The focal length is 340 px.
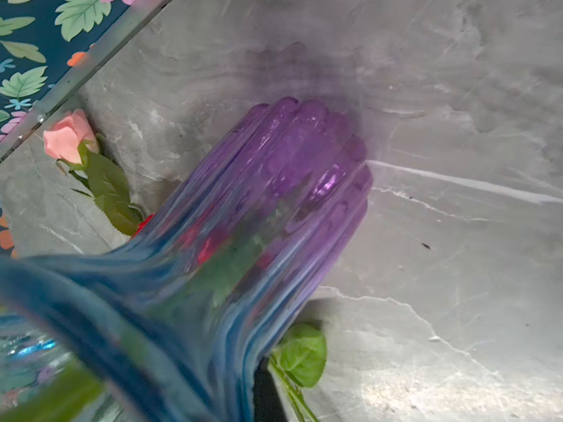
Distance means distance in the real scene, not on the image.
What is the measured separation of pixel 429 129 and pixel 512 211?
65mm

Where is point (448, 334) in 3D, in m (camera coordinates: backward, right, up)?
(-0.257, 0.110, -0.078)

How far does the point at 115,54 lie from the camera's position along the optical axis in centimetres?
33.4

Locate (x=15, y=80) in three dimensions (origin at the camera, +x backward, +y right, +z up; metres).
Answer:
(-0.368, -0.323, 0.149)

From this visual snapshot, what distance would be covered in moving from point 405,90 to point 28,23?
344mm

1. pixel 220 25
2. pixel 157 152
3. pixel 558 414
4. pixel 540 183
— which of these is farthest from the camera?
pixel 157 152

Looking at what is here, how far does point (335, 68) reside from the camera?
24.8 cm

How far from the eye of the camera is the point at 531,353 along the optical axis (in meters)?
0.239

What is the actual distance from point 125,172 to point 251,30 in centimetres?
20.2

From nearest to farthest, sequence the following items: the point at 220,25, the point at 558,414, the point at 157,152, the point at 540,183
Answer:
1. the point at 540,183
2. the point at 558,414
3. the point at 220,25
4. the point at 157,152

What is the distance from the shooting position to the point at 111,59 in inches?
13.31

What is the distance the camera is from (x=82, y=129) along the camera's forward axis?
13.54 inches

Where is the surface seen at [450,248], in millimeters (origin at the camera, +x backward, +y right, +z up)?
(-244, 107, -22)

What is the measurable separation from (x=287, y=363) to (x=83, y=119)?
1.024 ft

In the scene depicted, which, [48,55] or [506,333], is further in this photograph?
[48,55]

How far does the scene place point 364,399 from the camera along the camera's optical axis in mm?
295

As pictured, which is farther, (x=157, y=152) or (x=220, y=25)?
(x=157, y=152)

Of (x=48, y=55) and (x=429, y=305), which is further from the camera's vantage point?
(x=48, y=55)

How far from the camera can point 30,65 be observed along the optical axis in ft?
1.161

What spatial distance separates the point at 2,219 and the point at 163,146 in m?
0.449

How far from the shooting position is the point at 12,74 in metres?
0.355

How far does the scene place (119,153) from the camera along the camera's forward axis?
1.183ft

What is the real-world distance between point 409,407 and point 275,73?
0.257 m
